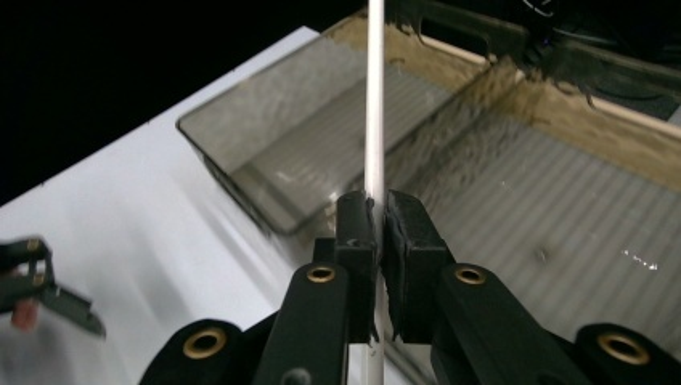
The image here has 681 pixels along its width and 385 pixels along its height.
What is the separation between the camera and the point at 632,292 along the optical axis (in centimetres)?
22.2

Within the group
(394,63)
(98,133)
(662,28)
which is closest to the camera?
(394,63)

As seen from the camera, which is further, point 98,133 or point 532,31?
point 532,31

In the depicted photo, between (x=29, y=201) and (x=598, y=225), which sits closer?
(x=598, y=225)

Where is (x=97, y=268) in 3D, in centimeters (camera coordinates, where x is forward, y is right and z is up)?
(30.2, -21.2, -6.6)

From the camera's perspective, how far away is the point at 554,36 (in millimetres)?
1434

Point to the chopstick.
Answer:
[373, 97]

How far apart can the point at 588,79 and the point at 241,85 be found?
282 mm

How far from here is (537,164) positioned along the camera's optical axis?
29.3cm

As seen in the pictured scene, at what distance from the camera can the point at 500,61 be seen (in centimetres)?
26.7

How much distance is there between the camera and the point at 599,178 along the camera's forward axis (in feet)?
0.90

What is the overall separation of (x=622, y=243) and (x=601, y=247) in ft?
0.05

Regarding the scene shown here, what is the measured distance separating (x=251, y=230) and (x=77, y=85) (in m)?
0.37

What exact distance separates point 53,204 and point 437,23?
0.43 meters

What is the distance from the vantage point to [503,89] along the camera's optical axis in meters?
0.29

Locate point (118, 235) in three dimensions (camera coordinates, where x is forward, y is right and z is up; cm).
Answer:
(32.1, -20.6, -3.9)

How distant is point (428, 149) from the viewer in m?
0.26

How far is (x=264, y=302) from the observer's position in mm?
259
